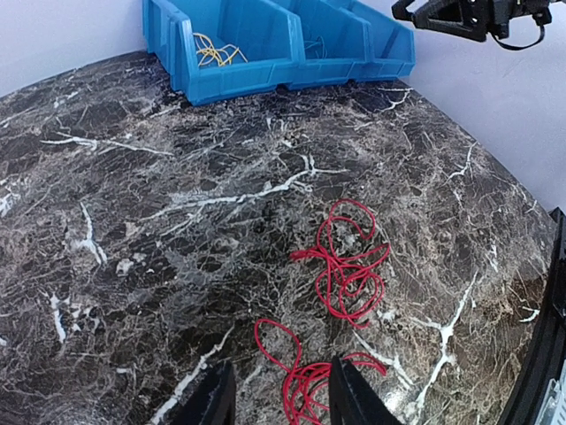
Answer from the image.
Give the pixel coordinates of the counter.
column 133, row 222

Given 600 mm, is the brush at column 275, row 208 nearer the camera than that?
Not in frame

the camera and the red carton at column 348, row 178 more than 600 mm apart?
Not in view

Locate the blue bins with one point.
column 240, row 80

